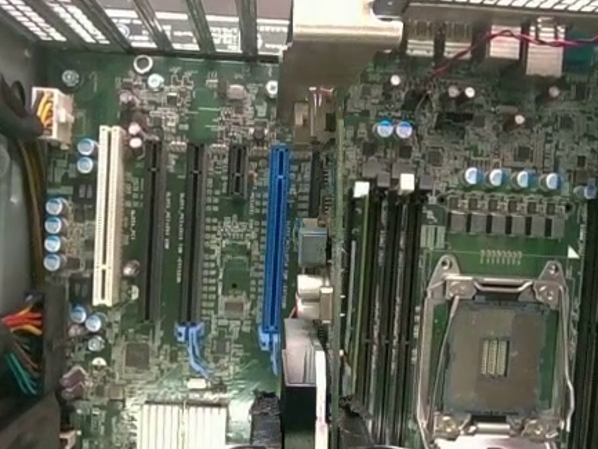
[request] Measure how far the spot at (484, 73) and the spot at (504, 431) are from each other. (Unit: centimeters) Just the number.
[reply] 18.2
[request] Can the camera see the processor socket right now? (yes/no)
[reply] Yes.
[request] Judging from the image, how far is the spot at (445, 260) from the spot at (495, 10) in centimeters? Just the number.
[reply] 11.8
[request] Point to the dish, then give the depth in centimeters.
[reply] Not in the image.
